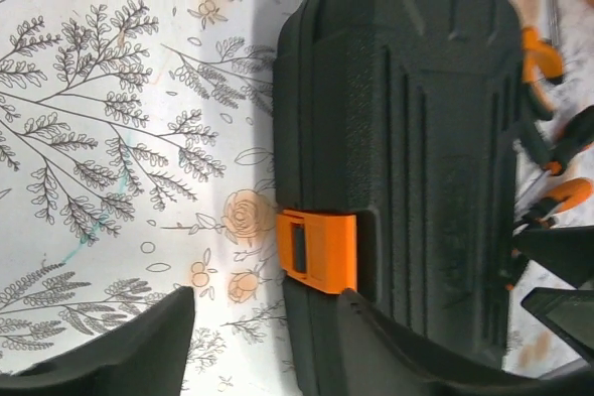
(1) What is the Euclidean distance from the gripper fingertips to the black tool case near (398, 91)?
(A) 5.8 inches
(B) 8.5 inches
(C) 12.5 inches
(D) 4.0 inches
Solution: D
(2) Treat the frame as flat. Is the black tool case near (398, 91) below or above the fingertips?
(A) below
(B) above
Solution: B
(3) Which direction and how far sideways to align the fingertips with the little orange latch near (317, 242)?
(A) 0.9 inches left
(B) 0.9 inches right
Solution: B
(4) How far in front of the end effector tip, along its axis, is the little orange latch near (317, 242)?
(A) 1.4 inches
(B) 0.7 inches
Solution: A
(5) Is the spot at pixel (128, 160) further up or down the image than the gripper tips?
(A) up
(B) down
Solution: A
